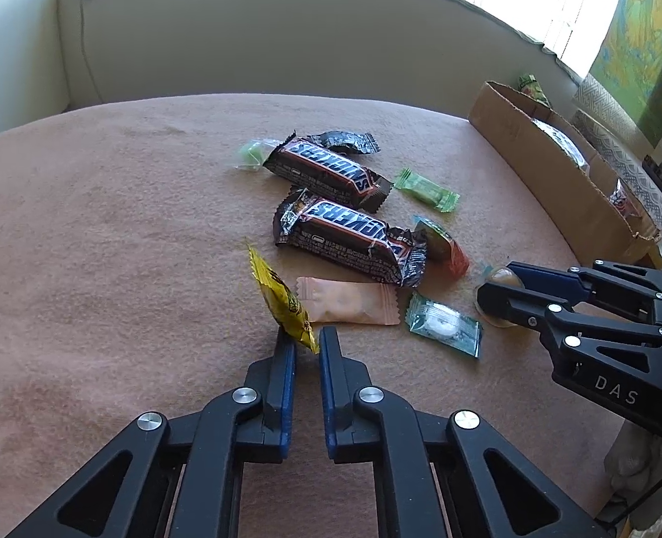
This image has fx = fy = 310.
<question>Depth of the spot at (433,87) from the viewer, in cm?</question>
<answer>68.3 cm</answer>
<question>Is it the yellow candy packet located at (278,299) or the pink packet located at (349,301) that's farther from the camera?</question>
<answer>the pink packet</answer>
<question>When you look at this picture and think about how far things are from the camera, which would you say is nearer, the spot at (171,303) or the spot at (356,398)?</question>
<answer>the spot at (356,398)</answer>
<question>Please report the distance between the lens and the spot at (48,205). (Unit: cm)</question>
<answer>13.3 cm</answer>
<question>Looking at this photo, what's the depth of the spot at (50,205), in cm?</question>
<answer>13.4 cm</answer>
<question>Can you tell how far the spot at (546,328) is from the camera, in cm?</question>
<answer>11.3 cm</answer>
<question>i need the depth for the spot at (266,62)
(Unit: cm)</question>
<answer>53.2 cm</answer>
